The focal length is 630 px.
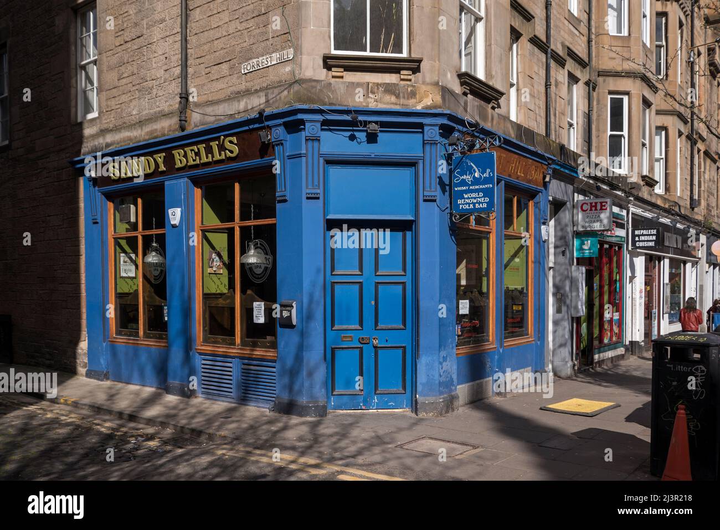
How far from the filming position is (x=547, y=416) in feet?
32.5

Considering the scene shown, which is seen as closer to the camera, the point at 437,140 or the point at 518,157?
the point at 437,140

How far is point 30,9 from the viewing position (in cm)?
1485

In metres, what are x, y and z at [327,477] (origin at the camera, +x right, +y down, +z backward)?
(-0.35, 2.30, -6.84)

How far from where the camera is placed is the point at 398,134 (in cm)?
982

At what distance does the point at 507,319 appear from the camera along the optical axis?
12.5 m

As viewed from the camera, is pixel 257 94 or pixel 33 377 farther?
pixel 33 377

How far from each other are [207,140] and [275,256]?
2.47 m

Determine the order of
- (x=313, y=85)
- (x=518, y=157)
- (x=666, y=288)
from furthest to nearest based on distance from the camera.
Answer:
(x=666, y=288), (x=518, y=157), (x=313, y=85)

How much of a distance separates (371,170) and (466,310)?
3.10 metres

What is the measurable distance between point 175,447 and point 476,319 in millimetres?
5701

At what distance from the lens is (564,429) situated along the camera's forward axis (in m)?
8.99

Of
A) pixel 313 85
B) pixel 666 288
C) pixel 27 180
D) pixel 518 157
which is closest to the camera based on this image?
pixel 313 85

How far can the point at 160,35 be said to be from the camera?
467 inches

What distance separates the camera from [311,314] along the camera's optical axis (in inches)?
377

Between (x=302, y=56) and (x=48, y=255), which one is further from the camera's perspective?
(x=48, y=255)

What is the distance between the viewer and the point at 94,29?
13.6m

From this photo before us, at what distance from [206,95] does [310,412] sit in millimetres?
5825

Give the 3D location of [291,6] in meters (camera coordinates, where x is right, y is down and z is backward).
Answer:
(-1.06, -4.02, -9.77)

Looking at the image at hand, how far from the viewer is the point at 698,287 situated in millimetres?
26234

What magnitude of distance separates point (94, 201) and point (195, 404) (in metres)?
5.31

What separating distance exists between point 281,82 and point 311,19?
1.05 metres
